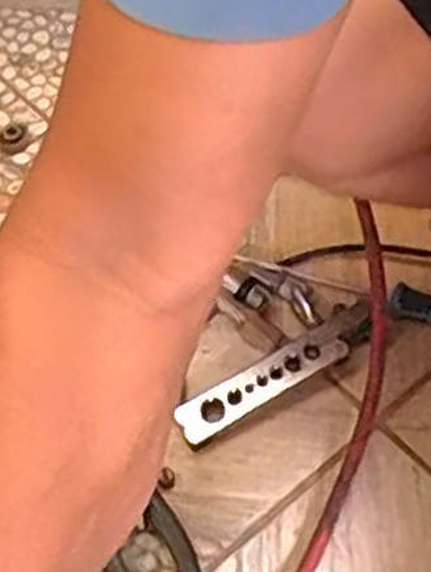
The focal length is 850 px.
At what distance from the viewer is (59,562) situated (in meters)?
0.336

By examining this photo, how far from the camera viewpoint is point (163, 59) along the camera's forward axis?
0.871 ft

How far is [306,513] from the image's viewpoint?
1.980 ft

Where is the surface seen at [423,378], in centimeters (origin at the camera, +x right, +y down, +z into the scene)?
(15.2, 6.7, 66.6)

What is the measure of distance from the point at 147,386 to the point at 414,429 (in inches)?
13.94

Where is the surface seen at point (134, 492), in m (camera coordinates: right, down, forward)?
(-0.034, 0.084, 0.353)

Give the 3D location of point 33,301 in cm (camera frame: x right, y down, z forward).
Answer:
(-7.0, 0.6, 32.2)

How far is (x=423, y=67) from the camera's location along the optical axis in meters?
0.482

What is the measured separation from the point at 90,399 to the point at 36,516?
4.9 centimetres

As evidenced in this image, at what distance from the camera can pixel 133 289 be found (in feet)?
1.072

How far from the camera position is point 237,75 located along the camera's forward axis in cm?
26.7

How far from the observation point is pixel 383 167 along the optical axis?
530mm

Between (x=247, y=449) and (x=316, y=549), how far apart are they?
8.1 cm

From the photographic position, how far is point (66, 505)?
33.1 centimetres

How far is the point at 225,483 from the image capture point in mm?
609
